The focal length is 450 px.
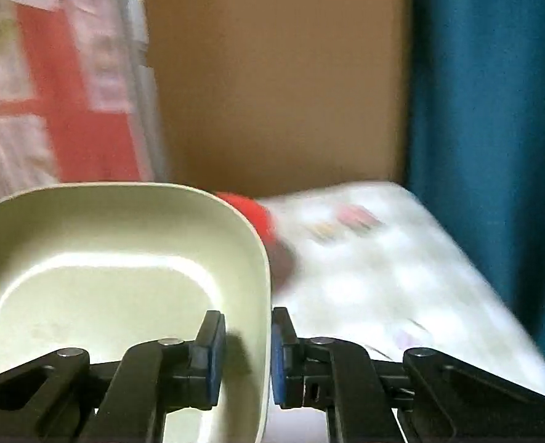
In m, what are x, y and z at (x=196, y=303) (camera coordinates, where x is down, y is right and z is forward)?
(0.031, -0.029, 0.172)

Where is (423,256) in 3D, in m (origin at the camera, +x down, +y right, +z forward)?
(0.033, 0.145, 0.425)

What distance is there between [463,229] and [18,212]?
1.530 ft

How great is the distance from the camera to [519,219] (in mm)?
432

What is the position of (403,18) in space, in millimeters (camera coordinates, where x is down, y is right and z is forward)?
(-230, 153, 478)

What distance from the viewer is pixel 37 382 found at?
0.244 ft

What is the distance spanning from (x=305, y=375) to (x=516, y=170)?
41.0 centimetres

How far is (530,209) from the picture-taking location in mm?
421

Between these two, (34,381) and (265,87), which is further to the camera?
(265,87)

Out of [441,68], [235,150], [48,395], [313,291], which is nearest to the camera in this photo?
[48,395]

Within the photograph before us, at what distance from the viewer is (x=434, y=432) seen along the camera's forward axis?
6.6cm

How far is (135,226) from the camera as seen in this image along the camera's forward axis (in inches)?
7.39

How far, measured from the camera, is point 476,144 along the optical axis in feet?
1.477

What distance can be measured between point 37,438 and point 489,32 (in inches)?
18.40

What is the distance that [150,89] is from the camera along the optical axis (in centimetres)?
53.0

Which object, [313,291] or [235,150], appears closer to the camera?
[313,291]

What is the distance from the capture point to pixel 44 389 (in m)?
0.069

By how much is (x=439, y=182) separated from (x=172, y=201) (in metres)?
0.429

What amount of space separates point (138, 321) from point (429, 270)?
12.19 inches

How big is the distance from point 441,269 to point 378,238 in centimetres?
7.4

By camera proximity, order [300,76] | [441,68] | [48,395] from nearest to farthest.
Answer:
[48,395] → [441,68] → [300,76]

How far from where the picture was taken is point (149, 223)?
18.7cm

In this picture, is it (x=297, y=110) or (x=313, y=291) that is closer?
(x=313, y=291)
